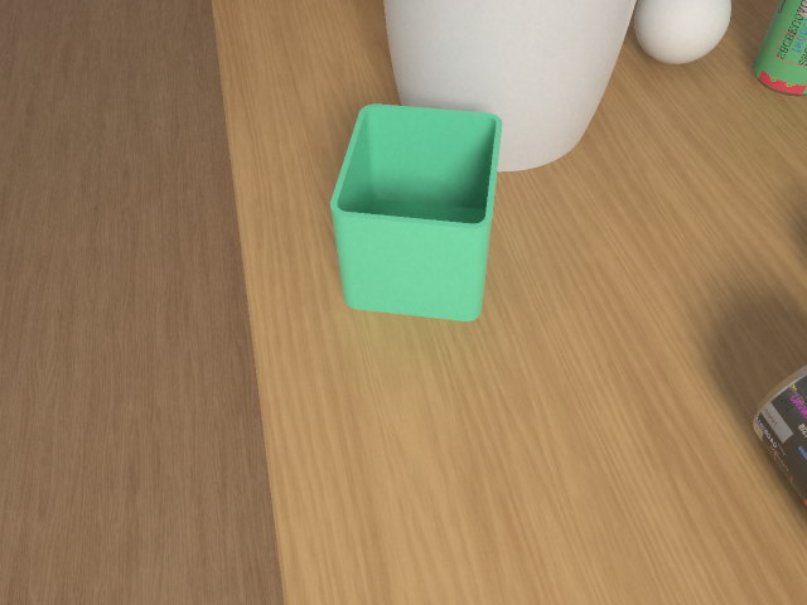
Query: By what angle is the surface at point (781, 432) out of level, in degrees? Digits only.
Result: 85
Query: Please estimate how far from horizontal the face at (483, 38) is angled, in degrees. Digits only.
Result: 89
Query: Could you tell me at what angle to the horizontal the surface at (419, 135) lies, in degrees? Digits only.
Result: 90
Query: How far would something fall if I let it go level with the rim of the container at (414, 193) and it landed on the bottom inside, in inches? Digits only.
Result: 2.8
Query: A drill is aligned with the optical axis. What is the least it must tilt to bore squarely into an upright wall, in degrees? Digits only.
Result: 52
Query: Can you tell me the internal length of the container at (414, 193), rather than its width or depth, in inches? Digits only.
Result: 3.3
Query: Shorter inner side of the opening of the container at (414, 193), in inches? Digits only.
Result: 2.9
